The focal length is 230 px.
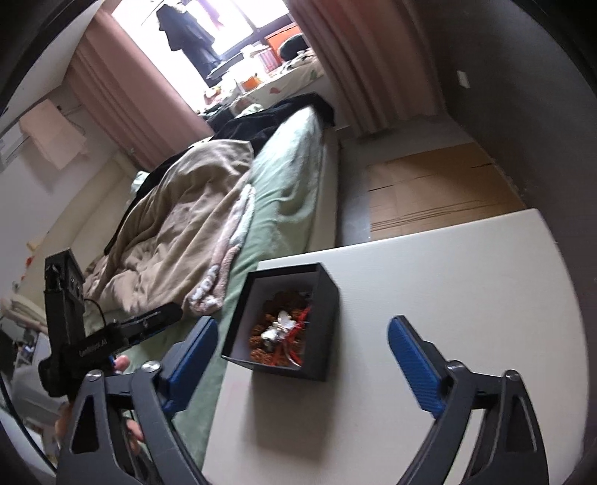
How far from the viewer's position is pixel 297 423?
0.198 metres

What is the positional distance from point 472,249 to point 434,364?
213 millimetres

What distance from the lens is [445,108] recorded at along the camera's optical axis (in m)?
1.081

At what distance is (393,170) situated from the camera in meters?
1.073

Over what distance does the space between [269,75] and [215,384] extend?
92.37 inches

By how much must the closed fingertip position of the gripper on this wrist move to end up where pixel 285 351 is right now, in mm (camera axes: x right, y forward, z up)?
(-18, 94, -61)

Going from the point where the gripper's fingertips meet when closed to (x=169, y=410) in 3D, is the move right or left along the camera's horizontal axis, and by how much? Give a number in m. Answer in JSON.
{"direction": "left", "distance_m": 0.046}

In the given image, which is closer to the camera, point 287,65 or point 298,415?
point 298,415

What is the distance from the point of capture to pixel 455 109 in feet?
3.147

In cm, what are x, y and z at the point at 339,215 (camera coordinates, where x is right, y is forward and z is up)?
(18.1, 107.1, 19.6)

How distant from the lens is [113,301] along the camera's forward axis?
2.011 feet

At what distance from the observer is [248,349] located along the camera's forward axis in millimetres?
259

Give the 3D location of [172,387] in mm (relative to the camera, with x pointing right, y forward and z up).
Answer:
(-46, 63, -46)

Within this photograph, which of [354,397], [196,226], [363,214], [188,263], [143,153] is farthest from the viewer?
[143,153]

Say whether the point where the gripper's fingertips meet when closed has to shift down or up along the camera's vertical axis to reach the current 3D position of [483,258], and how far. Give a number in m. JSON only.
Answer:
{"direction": "up", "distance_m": 0.035}

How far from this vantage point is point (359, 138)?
1441 mm

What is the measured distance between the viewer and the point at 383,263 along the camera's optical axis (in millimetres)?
271

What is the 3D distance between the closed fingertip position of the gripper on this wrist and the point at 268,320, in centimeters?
14.5

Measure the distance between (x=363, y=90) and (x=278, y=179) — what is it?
1.059m

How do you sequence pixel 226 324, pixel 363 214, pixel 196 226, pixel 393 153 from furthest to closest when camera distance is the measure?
pixel 393 153 → pixel 363 214 → pixel 196 226 → pixel 226 324

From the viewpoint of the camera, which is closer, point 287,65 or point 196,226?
point 196,226

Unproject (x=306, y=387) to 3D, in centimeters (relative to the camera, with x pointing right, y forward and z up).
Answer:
(0.5, 22.1, -14.2)

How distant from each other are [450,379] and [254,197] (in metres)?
0.576

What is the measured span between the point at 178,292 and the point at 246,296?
0.609 feet

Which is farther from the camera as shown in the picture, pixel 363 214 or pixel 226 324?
pixel 363 214

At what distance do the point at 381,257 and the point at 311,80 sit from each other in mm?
1490

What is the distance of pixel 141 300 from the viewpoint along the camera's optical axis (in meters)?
0.414
